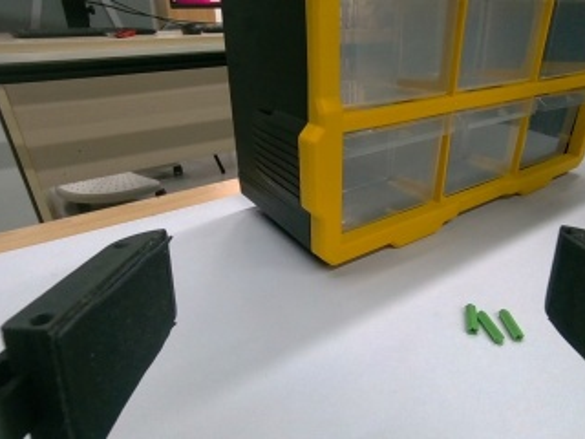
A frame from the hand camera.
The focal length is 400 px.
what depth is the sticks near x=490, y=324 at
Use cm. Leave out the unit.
24.5
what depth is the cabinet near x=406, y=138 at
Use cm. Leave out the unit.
29.4
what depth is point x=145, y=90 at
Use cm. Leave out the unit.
139.8
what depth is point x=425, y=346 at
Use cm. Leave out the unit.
23.5
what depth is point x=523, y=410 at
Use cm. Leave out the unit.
19.3
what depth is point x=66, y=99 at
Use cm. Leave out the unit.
128.2
